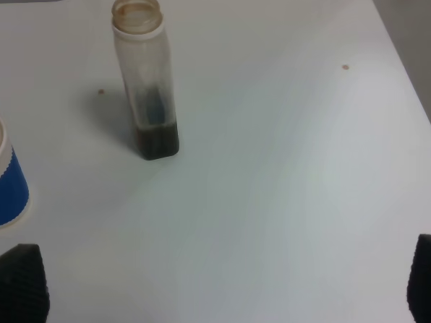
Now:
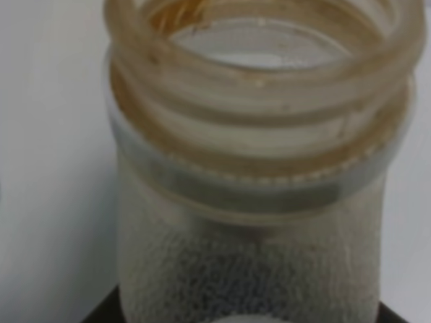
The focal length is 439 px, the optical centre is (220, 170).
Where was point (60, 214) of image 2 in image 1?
[35, 103]
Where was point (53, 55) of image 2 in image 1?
[3, 33]
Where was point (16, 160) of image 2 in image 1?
[0, 83]
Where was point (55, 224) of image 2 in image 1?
[34, 107]
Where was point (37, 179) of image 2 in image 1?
[17, 90]
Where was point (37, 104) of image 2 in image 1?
[3, 57]
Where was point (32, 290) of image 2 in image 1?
[32, 132]
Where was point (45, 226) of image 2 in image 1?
[28, 108]
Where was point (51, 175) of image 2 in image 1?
[24, 87]
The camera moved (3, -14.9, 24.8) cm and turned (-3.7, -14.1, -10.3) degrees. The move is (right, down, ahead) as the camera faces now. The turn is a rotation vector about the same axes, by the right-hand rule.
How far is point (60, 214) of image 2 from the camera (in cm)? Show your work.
Same point in image 1: (35, 103)
Lens distortion: small
With the camera's turn undone = (35, 103) rotated by (3.7, 14.1, 10.3) degrees = (167, 58)
Disparity in y = 58 - 214 = -156 px
Pixels from centre = 58 - 170 = -112 px
Depth = (focal length × move down - pixels from centre × move ahead) / disparity = (439 × (-14.9) - (-112) × 24.8) / (-156) = (-6541.1 - (-2777.6)) / (-156) = -3763.5 / (-156) = 24.1 cm
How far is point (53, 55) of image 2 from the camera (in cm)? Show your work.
Same point in image 1: (3, 33)
Lens distortion: small
With the camera's turn undone = (3, 33) rotated by (3.7, 14.1, 10.3) degrees = (149, -12)
Disparity in x = 149 - 53 = 96 px
Pixels from centre = 149 - 220 = -71 px
Depth = (focal length × move right - pixels from centre × move ahead) / disparity = (439 × 3 - (-71) × 24.8) / 96 = (1317 - (-1760.8)) / 96 = 3077.8 / 96 = 32.1 cm
